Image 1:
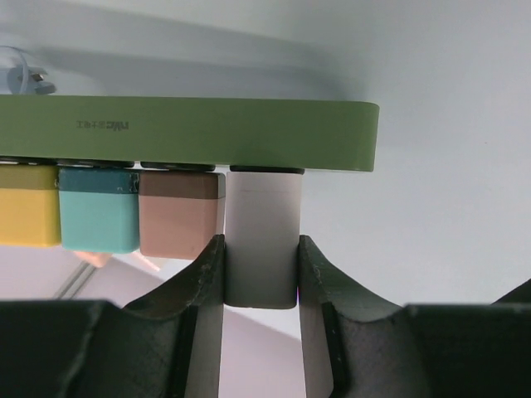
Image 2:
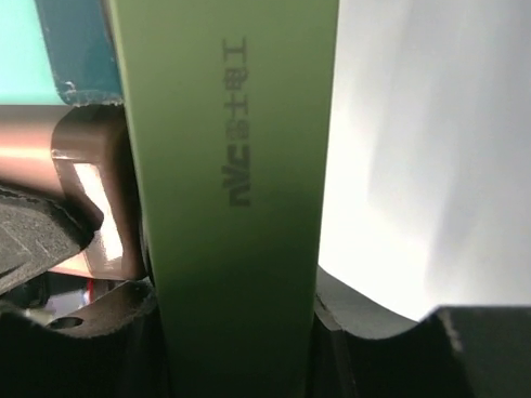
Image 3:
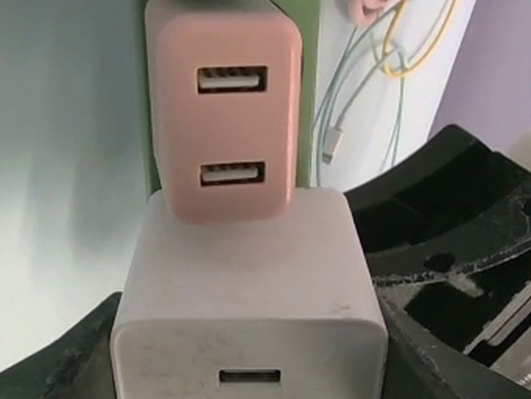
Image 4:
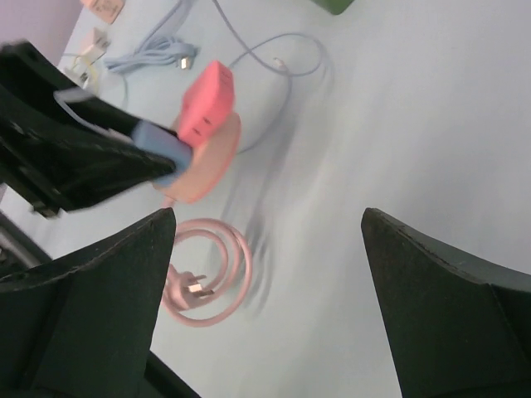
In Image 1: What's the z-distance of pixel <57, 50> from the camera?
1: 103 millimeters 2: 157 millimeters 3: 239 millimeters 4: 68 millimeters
3

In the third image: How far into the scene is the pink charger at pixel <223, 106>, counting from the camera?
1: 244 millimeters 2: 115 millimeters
2

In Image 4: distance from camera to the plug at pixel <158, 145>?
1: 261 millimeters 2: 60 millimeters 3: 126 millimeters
1

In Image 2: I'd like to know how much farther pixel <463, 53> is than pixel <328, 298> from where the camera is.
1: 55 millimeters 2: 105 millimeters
2

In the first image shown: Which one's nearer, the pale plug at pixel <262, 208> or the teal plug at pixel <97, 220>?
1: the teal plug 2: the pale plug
2

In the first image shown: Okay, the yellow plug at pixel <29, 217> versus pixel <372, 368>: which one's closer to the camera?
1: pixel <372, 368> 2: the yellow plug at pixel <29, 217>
1

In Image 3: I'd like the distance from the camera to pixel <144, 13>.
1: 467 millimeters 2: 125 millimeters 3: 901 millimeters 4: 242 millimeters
2

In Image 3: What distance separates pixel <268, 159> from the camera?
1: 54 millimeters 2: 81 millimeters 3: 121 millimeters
3

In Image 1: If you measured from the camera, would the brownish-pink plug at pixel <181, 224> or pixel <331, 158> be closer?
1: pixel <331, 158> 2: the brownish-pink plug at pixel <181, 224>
1

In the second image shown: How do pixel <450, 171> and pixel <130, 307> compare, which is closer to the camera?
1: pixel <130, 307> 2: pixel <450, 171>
1

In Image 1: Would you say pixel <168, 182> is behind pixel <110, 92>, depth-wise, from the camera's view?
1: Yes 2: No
2

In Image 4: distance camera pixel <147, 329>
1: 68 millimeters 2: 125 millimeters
2

